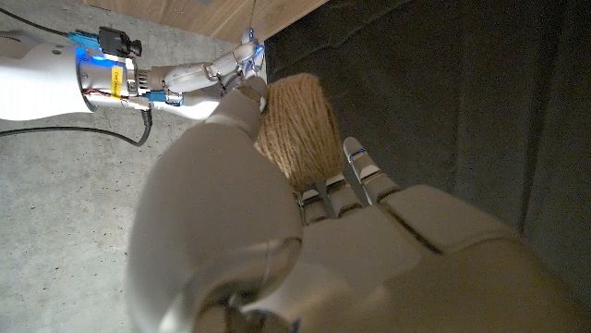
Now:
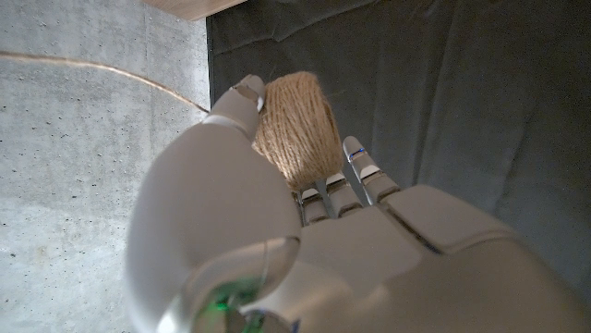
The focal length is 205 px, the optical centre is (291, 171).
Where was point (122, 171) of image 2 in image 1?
hidden
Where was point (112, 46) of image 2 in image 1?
hidden
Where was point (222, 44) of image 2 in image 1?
[279, 63]
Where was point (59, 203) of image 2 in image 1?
hidden
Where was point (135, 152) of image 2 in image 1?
hidden
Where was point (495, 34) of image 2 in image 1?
out of view
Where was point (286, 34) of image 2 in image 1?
[345, 38]
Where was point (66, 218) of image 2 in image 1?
hidden
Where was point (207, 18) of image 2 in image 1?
[265, 40]
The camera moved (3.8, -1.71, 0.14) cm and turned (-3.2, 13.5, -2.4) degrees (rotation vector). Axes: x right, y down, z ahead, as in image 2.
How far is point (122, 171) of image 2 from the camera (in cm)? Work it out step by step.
In image 1: hidden, so can't triangulate
Estimated depth ≈ 73.7 cm
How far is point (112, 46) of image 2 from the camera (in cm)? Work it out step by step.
In image 1: hidden, so can't triangulate
Estimated depth ≈ 65.0 cm
